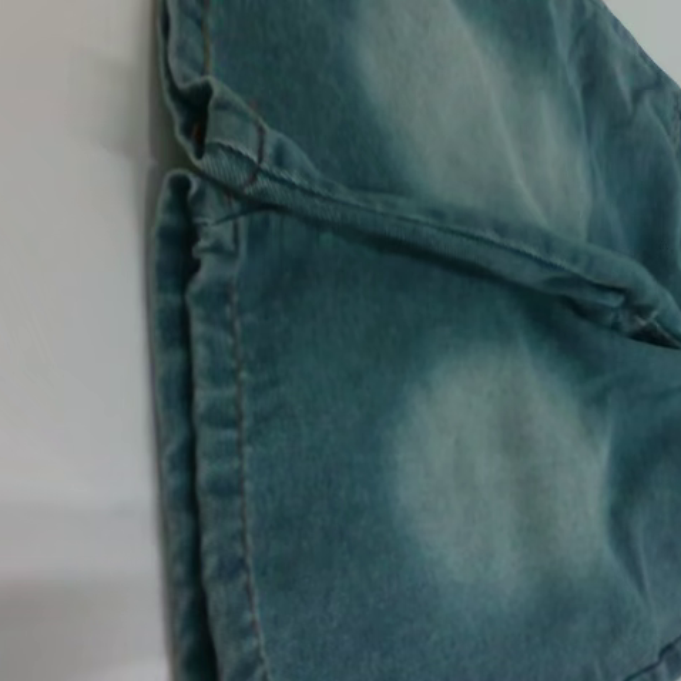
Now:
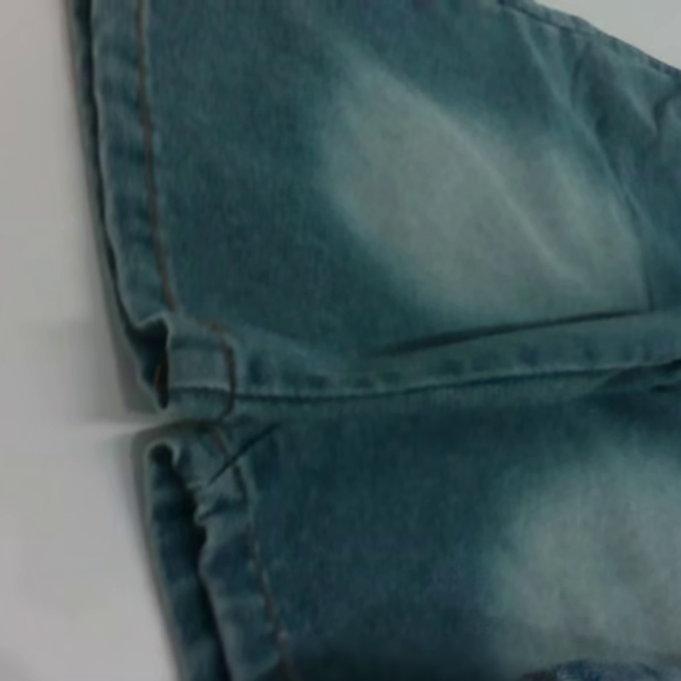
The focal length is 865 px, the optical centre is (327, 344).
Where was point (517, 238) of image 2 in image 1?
[497, 151]
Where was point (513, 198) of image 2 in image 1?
[502, 118]
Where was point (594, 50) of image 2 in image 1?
[599, 20]
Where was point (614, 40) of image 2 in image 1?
[616, 21]
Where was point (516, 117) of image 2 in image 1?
[521, 52]
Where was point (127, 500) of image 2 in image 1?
[139, 220]
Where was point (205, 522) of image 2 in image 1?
[202, 255]
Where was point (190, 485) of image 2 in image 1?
[197, 219]
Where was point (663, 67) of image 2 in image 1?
[649, 61]
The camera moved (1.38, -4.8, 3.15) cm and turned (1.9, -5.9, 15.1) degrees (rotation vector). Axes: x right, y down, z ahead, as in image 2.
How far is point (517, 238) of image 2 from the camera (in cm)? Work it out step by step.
In image 1: (497, 151)
Lens distortion: small
Corrected for the turn = (497, 151) rotated by (-1.9, 5.9, -15.1) degrees = (535, 127)
Parallax in y = 127 − 238 = -111 px
Pixels from centre = 127 − 344 = -217 px
Depth = (focal length × move down − pixels from centre × move ahead) ÷ parallax = (865 × (-4.8) − (-217) × 3.15) ÷ (-111) = (-4152 − (-683.55)) ÷ (-111) = -3468.45 ÷ (-111) = 31.2 cm
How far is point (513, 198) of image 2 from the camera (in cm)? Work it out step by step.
In image 1: (502, 118)
Lens distortion: small
Corrected for the turn = (502, 118) rotated by (-1.9, 5.9, -15.1) degrees = (531, 93)
Parallax in y = 93 − 198 = -105 px
Pixels from centre = 93 − 344 = -251 px
Depth = (focal length × move down − pixels from centre × move ahead) ÷ parallax = (865 × (-4.8) − (-251) × 3.15) ÷ (-105) = (-4152 − (-790.65)) ÷ (-105) = -3361.35 ÷ (-105) = 32.0 cm
